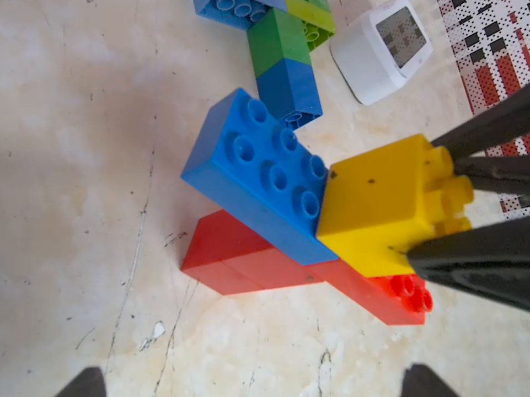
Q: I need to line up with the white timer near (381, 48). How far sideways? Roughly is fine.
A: Close to 12 centimeters right.
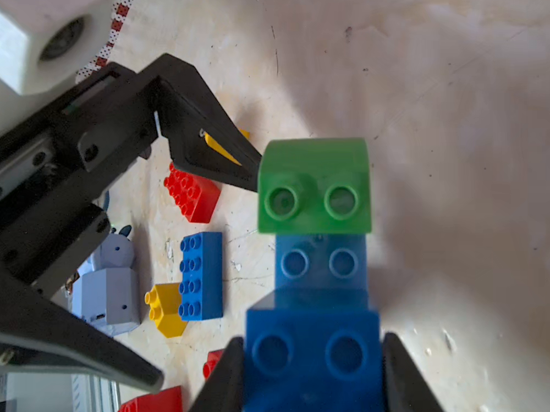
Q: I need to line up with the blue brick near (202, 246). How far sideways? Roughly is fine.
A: Close to 8 centimeters left.
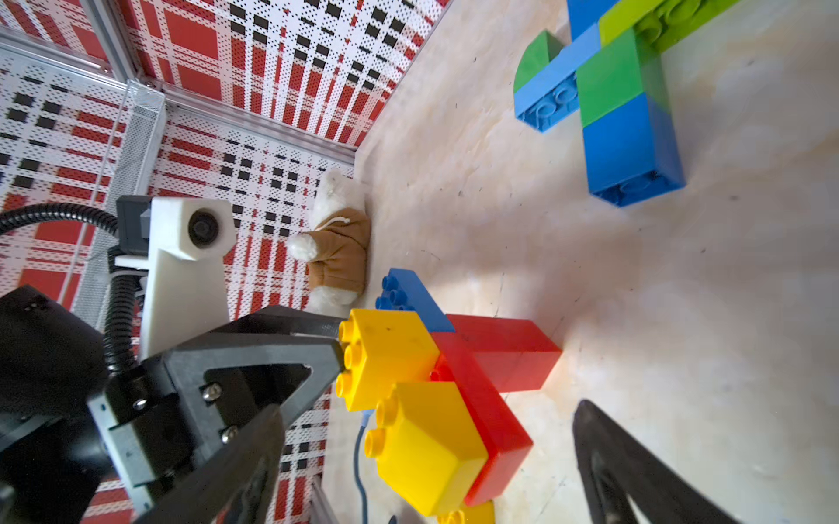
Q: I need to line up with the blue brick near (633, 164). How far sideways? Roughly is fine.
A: Close to 10 centimeters right.
